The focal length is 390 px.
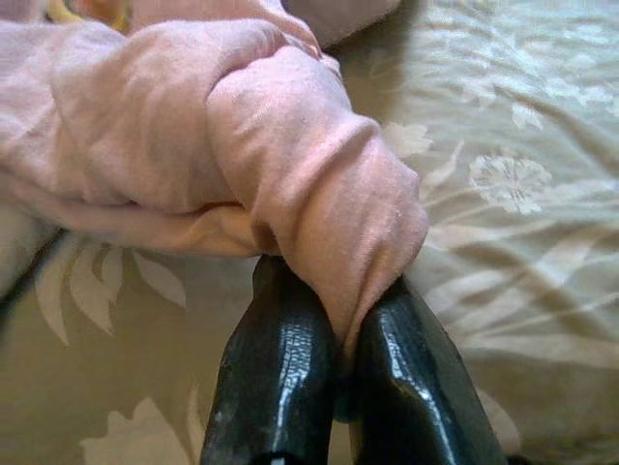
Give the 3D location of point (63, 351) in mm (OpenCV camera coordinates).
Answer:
(-128, 64, 201)

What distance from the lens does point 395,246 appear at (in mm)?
63

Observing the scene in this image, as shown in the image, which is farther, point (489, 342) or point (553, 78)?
point (553, 78)

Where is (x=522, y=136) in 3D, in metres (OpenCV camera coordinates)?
(0.163, -0.070, 0.287)

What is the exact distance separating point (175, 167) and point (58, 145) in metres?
0.059

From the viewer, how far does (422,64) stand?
32.9 cm

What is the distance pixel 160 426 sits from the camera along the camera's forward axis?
0.200 metres

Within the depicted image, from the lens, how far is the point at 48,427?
0.641 ft

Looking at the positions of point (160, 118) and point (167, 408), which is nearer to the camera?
point (160, 118)

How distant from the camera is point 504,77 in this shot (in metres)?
0.323

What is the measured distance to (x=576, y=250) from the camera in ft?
0.772

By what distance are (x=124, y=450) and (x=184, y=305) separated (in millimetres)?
79

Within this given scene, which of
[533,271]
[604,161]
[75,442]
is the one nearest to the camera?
[75,442]

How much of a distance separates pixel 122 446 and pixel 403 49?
1.162 ft

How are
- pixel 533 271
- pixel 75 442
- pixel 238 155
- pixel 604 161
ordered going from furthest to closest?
pixel 604 161
pixel 533 271
pixel 75 442
pixel 238 155

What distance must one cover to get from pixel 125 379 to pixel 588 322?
0.846 feet

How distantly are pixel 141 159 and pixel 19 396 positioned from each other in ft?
0.598

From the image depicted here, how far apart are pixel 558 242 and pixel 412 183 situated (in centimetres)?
21.7

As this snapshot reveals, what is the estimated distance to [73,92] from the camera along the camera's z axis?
0.100m

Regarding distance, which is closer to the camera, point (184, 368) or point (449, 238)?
point (184, 368)

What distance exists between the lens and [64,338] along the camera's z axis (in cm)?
20.2

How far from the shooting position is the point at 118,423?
19.9 cm

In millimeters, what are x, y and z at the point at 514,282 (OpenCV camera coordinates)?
(122, 32, 225)
